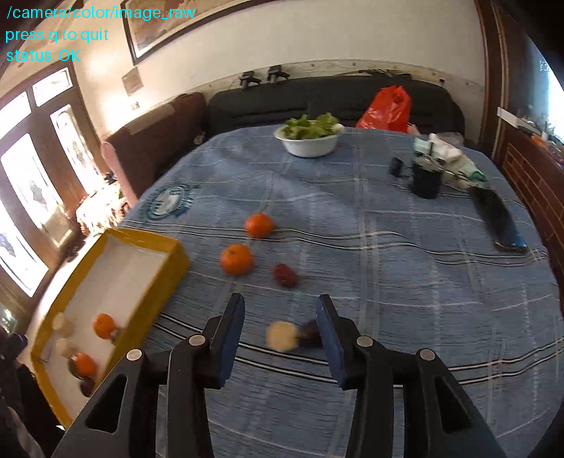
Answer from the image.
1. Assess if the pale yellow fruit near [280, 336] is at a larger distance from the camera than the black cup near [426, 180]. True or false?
False
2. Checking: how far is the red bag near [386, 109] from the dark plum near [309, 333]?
Approx. 39.3 inches
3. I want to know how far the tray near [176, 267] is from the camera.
Approx. 9.9 inches
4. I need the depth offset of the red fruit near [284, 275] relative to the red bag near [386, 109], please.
Approx. -20.4 inches
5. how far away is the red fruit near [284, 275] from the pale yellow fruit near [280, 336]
Approx. 2.7 inches
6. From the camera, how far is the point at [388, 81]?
Approx. 37.6 inches
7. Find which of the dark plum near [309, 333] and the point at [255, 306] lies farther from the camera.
The point at [255, 306]
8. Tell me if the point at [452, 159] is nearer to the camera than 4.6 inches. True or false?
False
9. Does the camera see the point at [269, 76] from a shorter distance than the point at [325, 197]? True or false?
False
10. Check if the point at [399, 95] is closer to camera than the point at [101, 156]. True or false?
True
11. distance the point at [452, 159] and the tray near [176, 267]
Approx. 17.9 inches
